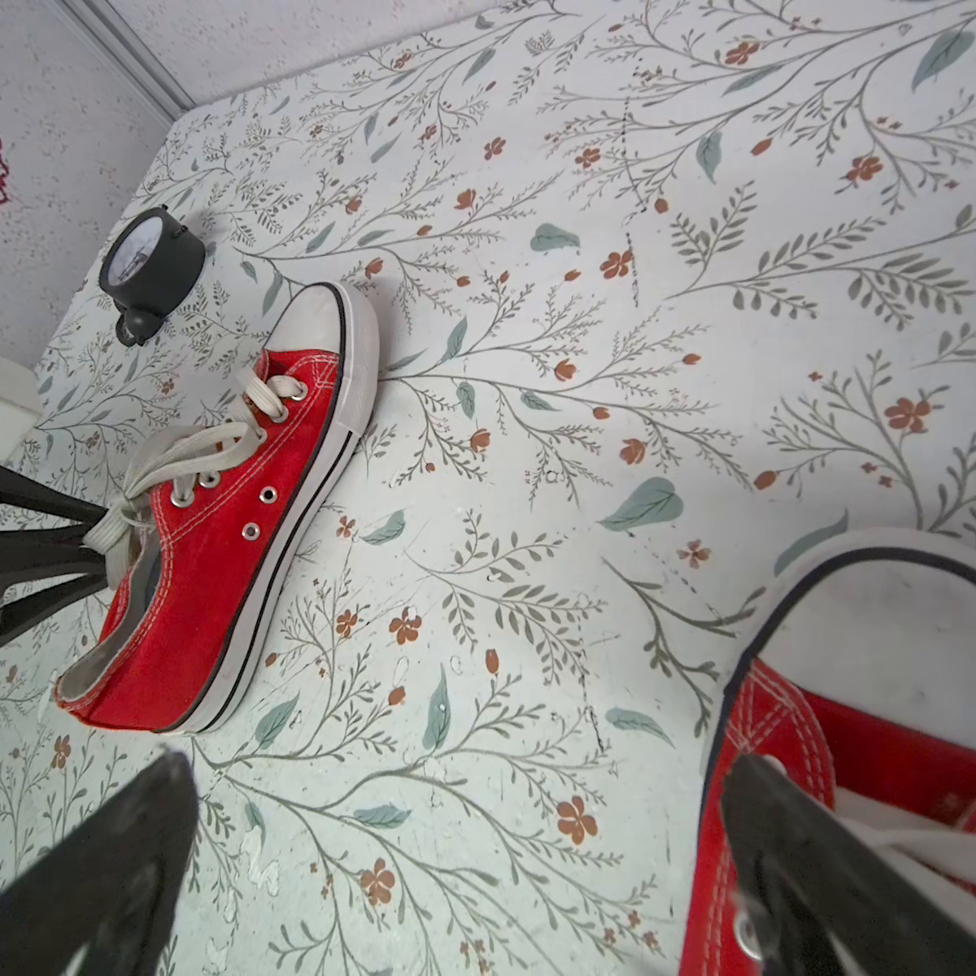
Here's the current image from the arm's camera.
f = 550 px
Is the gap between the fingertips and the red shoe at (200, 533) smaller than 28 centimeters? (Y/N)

Y

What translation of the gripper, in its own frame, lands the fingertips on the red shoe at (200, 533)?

left 12.9 centimeters, down 5.3 centimeters and forward 16.3 centimeters

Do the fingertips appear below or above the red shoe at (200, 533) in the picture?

below

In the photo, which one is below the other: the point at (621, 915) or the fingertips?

the point at (621, 915)

